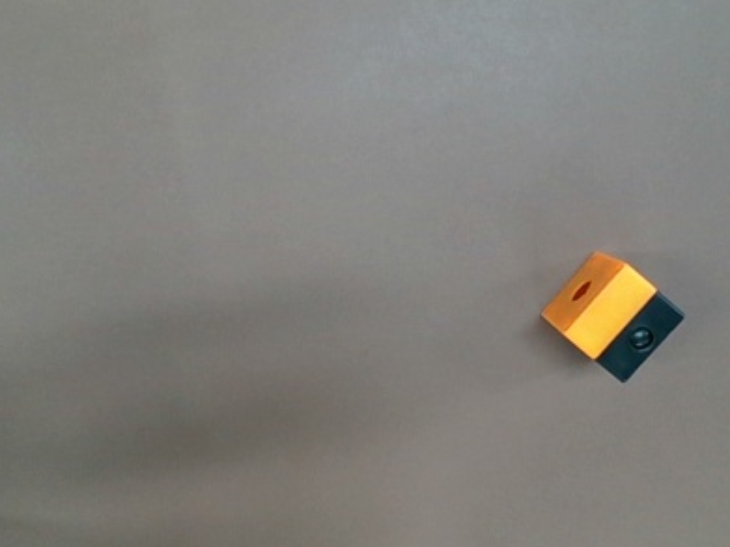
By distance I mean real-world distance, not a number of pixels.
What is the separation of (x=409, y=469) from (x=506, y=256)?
210 mm

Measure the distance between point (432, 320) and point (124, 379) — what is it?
0.276 m

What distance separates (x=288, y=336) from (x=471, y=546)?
26.2 centimetres

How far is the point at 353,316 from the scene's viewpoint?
24.54 inches

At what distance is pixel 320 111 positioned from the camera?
1.951 feet

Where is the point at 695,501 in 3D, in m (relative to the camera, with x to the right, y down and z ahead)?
(0.306, 0.211, 0.652)

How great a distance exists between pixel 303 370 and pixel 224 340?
7.3 centimetres

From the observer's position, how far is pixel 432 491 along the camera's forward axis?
0.651 metres

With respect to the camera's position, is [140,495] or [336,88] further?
[140,495]

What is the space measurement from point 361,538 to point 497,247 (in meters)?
0.296

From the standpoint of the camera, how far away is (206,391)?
0.634m

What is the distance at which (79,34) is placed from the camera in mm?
585

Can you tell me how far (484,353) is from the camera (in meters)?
0.629

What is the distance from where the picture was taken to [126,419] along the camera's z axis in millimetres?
639

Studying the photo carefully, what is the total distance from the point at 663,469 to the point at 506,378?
0.566 ft

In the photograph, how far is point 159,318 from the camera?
624 millimetres

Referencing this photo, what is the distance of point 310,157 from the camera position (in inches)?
23.66

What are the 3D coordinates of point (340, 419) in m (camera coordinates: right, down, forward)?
(-0.022, 0.131, 0.639)

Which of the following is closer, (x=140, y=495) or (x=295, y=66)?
(x=295, y=66)

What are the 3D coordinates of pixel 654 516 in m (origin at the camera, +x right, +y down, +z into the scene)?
(0.269, 0.226, 0.654)

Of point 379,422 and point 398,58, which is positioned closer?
point 398,58
